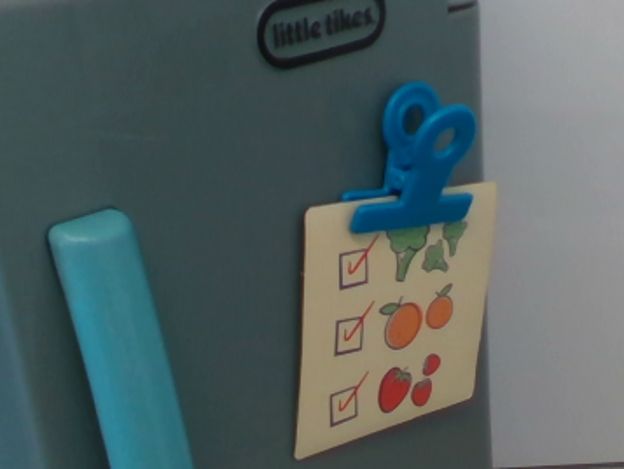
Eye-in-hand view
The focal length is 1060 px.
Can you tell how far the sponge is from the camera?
I don't see a sponge.

